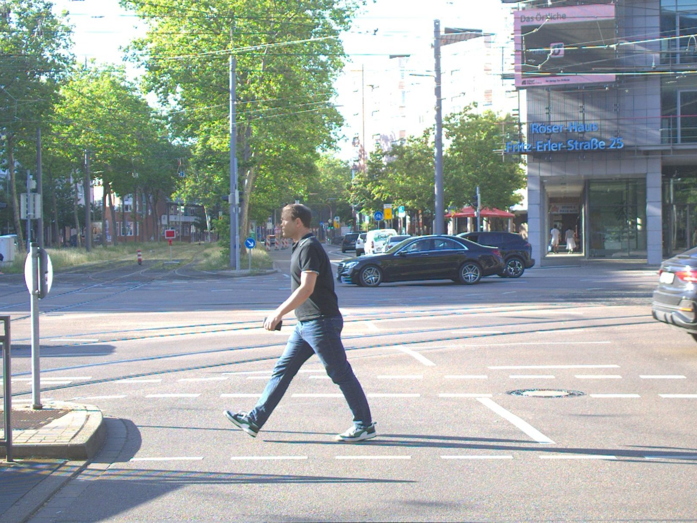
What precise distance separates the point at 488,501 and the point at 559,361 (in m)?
9.44

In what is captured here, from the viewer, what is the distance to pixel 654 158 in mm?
62604

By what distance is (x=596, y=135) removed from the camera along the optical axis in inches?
2488

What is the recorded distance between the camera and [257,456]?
10406 mm

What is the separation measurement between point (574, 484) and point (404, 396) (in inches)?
202

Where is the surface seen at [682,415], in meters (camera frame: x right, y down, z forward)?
(2.89, 1.32, 12.85)

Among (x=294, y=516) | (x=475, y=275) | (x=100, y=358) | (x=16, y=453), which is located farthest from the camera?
(x=475, y=275)

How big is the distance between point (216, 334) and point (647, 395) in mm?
10362

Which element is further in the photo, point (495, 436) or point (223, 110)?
point (223, 110)

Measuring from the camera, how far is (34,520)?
8.19m

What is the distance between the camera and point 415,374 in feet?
54.2

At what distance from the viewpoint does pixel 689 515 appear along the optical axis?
8.22m

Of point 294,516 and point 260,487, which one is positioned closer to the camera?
point 294,516

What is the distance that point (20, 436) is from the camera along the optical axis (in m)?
10.0

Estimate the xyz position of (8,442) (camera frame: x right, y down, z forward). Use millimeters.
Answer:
(-2295, 1212, 10118)

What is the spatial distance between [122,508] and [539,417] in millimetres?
5021

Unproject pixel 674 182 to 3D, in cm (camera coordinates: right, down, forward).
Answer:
(1363, -329, 6228)

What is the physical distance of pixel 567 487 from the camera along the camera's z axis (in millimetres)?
9122

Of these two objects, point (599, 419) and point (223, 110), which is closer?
point (599, 419)

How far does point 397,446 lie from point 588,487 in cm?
218

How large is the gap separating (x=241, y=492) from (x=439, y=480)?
1.28 m

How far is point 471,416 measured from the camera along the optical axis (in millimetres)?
12690

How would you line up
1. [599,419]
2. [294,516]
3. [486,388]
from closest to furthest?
[294,516] → [599,419] → [486,388]
